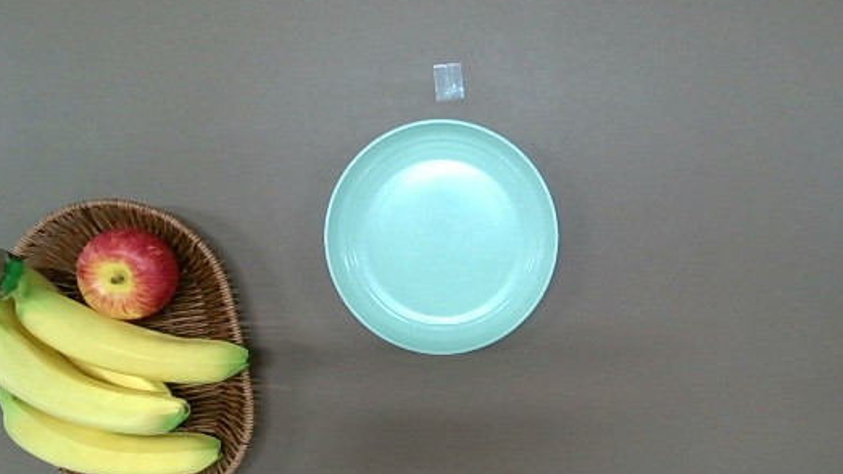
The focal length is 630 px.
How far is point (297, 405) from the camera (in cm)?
58.1
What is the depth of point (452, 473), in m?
0.59
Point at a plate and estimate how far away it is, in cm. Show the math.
Pixel: (440, 221)
Edge pixels: (440, 120), (440, 353)
Span in the image = 353 − 120 = 233 px
Real span ≈ 19.9 cm
Depth = focal length × real span ÷ span in the image = 630 × 19.9 ÷ 233 = 53.8 cm
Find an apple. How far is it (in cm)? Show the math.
Pixel: (129, 270)
Edge pixels: (128, 228), (128, 318)
Span in the image = 318 − 228 = 90 px
Real span ≈ 7.3 cm
Depth = focal length × real span ÷ span in the image = 630 × 7.3 ÷ 90 = 51.1 cm
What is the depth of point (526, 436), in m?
0.58
